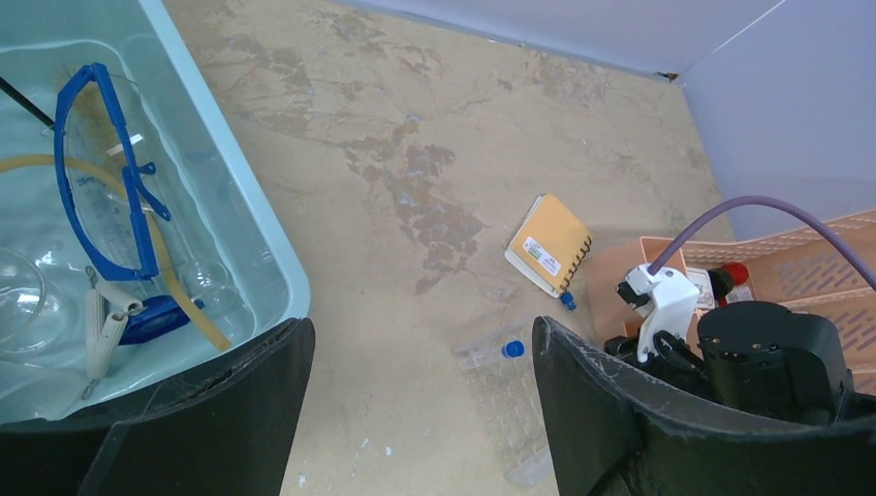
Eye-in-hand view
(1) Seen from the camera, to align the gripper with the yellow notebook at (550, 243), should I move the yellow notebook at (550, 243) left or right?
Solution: left
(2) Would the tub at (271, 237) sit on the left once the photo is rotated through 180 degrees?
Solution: no
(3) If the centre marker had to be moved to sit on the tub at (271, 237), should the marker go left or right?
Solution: left
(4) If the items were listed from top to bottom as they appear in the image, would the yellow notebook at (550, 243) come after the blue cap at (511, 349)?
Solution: no
